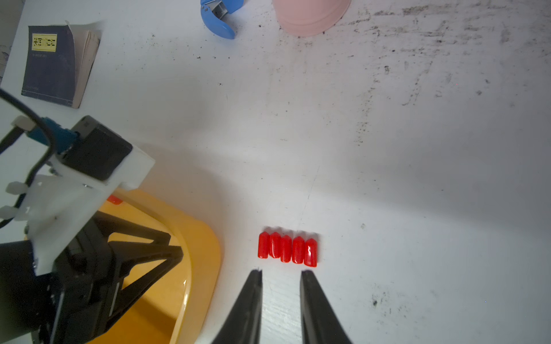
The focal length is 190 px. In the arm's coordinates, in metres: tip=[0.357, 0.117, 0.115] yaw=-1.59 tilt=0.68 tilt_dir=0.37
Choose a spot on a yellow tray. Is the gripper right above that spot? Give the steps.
Yellow tray: pixel (165, 318)
Going straight down, the gripper lands at: (307, 242)
Error right in the image ≈ -0.172 m
Error up in the image ≈ -0.092 m
Image right, in the arm's axes = (cos(yaw), sin(yaw)) = (cos(-1.59), sin(-1.59)) = (-0.019, -1.000)
Image up, in the arm's axes = (-sin(yaw), cos(yaw)) = (1.000, -0.019)
Move = error right * image right + error up * image up = -0.172 * (-0.019, -1.000) + (-0.092) * (1.000, -0.019) = (-0.089, 0.174) m
New position = tip + move = (0.357, 0.117) + (-0.089, 0.174) = (0.268, 0.291) m
Length of the move = sqrt((-0.089)^2 + 0.174^2) = 0.195 m
Lined up (within 0.02 m)? 0.195 >= 0.02, so no
